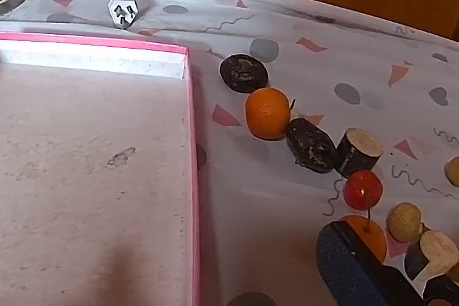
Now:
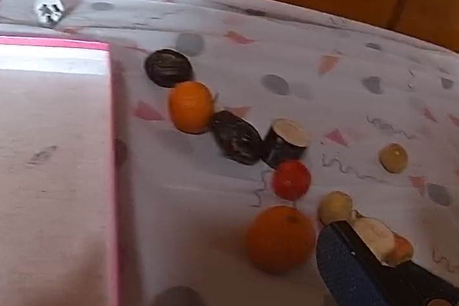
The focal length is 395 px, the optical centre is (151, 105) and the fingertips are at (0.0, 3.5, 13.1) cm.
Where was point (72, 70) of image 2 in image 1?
[149, 72]
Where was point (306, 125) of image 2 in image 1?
[377, 135]
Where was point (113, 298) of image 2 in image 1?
[191, 302]
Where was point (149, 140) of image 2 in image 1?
[227, 145]
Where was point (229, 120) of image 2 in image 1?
[306, 128]
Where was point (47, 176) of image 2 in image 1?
[127, 177]
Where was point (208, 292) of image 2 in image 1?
[281, 299]
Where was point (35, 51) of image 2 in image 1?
[111, 52]
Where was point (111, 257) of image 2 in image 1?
[191, 260]
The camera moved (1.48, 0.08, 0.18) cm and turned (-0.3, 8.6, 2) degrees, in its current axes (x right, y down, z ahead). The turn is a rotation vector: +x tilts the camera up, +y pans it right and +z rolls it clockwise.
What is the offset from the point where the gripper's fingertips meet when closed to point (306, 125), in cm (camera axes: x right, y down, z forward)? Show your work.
In image 1: (377, 135)
Lens distortion: too large to triangulate
Depth by eye: about 35.0 cm
Right of the camera: about 14.5 cm
Down from the camera: about 1.8 cm
Offset = (right, down, depth) - fingertips = (14.5, 1.8, 35.0) - (0.0, 3.5, 13.1) = (14.5, -1.7, 21.9) cm
Would closing now pinch that exact spot? no
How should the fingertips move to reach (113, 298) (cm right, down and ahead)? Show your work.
In image 1: (191, 302)
Lens distortion: too large to triangulate
Depth by eye: about 15.3 cm
Right of the camera: about -1.6 cm
Down from the camera: about 8.2 cm
Offset = (right, down, depth) - fingertips = (-1.6, 8.2, 15.3) - (0.0, 3.5, 13.1) = (-1.6, 4.7, 2.2) cm
Would closing now pinch that exact spot? no
